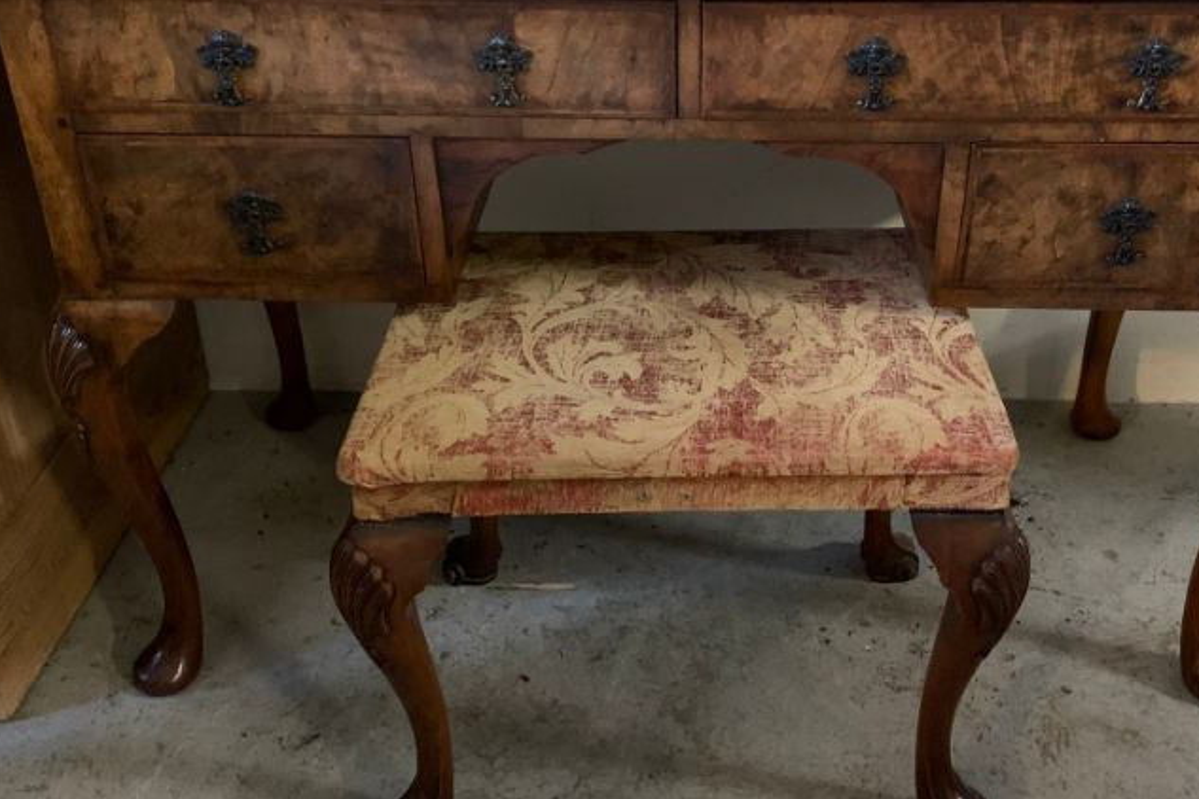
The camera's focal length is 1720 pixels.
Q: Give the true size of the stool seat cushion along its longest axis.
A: approx. 0.48 m
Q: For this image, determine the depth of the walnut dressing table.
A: approx. 1.27 m
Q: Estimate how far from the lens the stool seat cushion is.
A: approx. 1.35 m
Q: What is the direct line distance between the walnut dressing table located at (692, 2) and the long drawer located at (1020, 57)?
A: approx. 0.25 m
